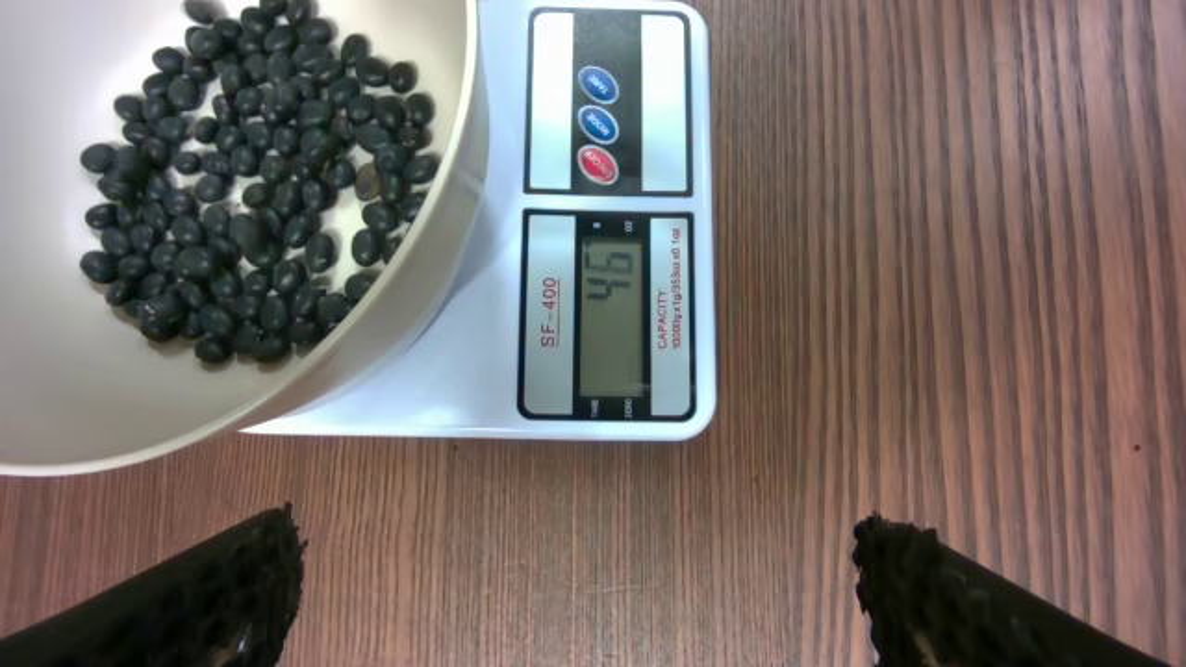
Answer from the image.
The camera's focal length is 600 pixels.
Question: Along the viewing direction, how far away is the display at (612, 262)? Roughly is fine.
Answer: 20 cm.

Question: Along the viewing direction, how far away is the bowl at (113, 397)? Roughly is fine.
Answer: 16 cm.

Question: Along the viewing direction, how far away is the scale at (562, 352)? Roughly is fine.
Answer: 19 cm.

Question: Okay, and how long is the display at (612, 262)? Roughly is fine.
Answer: 5 cm.

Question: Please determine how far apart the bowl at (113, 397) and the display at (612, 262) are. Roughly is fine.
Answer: 15 cm.

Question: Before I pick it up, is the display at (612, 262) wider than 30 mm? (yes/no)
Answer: No.

